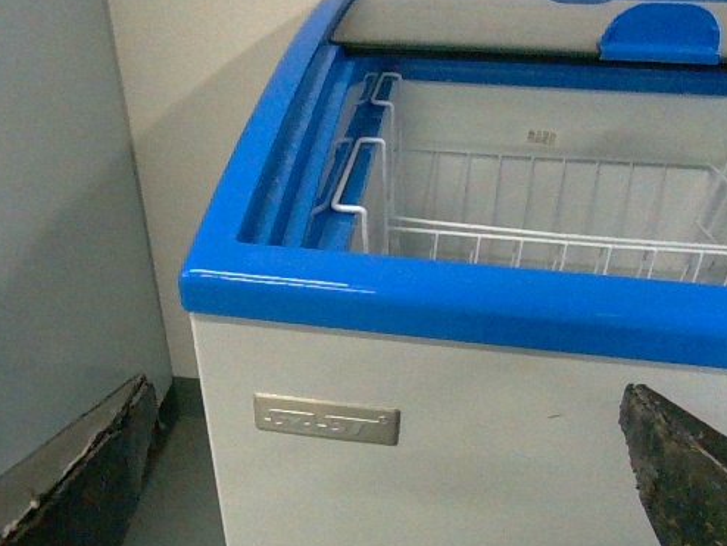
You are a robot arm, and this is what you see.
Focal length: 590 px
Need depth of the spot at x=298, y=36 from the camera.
46.5 centimetres
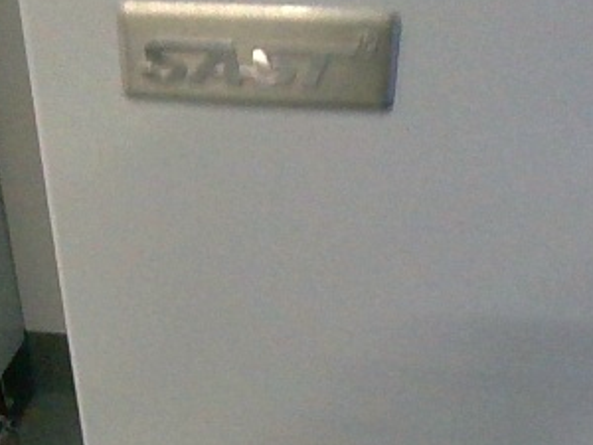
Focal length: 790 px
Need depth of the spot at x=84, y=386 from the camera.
27.1 centimetres
